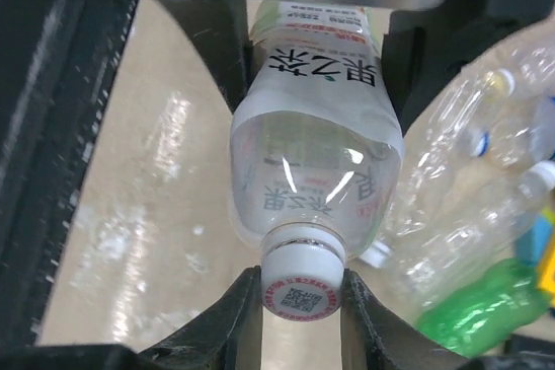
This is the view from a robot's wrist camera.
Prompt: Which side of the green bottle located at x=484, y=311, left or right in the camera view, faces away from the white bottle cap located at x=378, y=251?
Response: right

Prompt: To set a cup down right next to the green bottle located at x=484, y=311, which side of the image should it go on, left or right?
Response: right

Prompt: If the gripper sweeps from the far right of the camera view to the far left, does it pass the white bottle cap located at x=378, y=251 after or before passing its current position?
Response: before

